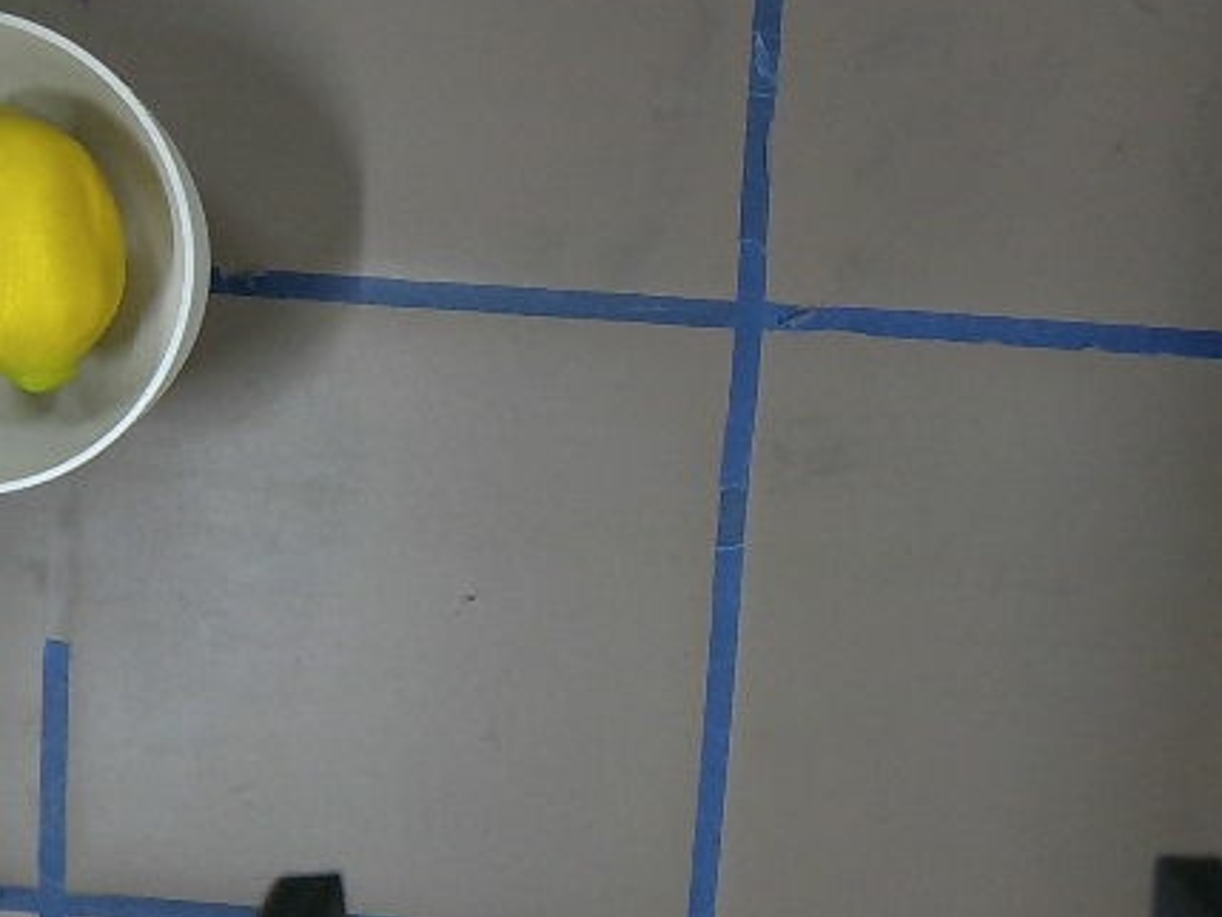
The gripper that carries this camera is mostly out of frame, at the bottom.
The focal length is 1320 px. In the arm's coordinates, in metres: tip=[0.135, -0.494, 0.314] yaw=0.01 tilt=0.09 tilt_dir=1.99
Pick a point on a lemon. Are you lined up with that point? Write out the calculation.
Lemon: pixel (15, 234)
Spot straight below the gripper: (712, 549)
Offset right in the image ~ -0.219 m
Offset up in the image ~ 0.112 m
Image right, in the arm's axes = (cos(yaw), sin(yaw)) = (cos(0.01), sin(0.01)) = (1.000, 0.010)
Image up, in the arm's axes = (-sin(yaw), cos(yaw)) = (-0.010, 1.000)
Move = offset right * image right + offset up * image up = -0.219 * (1.000, 0.010) + 0.112 * (-0.010, 1.000) = (-0.220, 0.110) m
New position = tip + move = (0.135, -0.494) + (-0.220, 0.110) = (-0.085, -0.384) m
Distance to move = sqrt((-0.220)**2 + 0.110**2) = 0.246 m
Lined up (within 0.02 m)? 0.246 >= 0.02, so no
